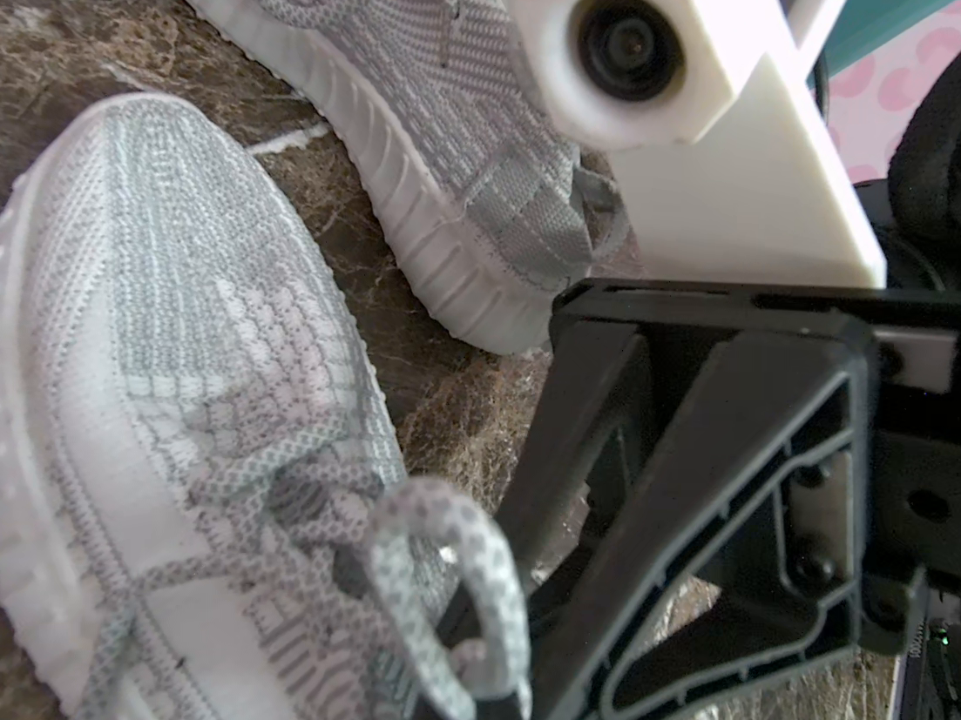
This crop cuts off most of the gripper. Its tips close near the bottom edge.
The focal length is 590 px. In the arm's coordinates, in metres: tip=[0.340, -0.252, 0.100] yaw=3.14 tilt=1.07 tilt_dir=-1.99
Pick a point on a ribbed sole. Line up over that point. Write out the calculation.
Ribbed sole: pixel (489, 308)
Where the gripper would land: (282, 686)
Offset right in the image ~ 0.047 m
Offset up in the image ~ 0.110 m
Image right, in the arm's axes = (cos(yaw), sin(yaw)) = (cos(3.14), sin(3.14)) = (-1.000, 0.002)
Image up, in the arm's axes = (-sin(yaw), cos(yaw)) = (-0.002, -1.000)
Move = offset right * image right + offset up * image up = 0.047 * (-1.000, 0.002) + 0.110 * (-0.002, -1.000) = (-0.047, -0.110) m
Goal = tip + move = (0.340, -0.252) + (-0.047, -0.110) = (0.293, -0.362) m
Length of the move = sqrt((-0.047)**2 + (-0.110)**2) = 0.120 m
Lined up already (within 0.02 m)? 0.120 >= 0.02, so no
